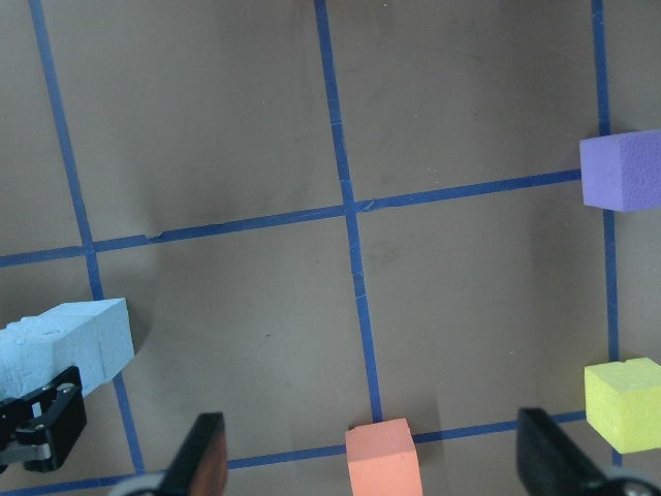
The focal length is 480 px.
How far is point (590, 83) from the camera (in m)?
0.423
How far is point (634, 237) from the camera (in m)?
0.447
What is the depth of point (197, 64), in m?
0.418
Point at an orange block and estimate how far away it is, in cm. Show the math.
Location: (382, 457)
Opposite edges: (349, 466), (417, 456)
Size in pixels = √((417 - 349)² + (466 - 456)²) = 69 px
True size ≈ 6.0 cm
Distance = focal length × true size / size in pixels = 480 × 6.0 / 69 = 41.7 cm
